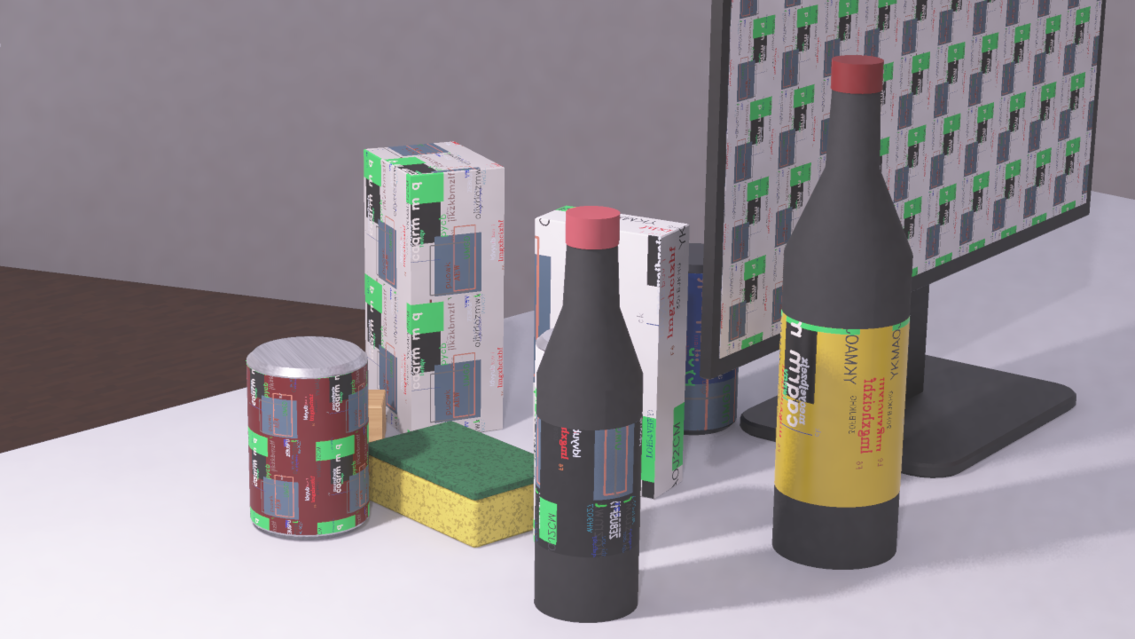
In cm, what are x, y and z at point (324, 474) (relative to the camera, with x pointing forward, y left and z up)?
(147.2, 14.7, -9.4)

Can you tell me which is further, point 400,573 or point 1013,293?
point 1013,293

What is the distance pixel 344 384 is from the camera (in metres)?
1.464

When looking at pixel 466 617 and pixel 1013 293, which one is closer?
pixel 466 617

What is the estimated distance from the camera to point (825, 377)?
4.666ft

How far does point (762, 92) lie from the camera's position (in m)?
1.479

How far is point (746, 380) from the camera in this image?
1.803 meters

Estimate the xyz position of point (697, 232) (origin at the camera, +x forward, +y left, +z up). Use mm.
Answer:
(4537, -242, 163)

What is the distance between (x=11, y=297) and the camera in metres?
4.866

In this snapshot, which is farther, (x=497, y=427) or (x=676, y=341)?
(x=497, y=427)

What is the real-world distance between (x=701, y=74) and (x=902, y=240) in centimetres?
306.0

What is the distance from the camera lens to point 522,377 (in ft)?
5.909

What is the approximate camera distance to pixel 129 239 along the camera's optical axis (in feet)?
16.294

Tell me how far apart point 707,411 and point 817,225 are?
0.293 metres

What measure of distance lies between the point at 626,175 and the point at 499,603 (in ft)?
10.463

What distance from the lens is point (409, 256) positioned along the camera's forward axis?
1.625m

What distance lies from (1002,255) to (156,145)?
2999mm
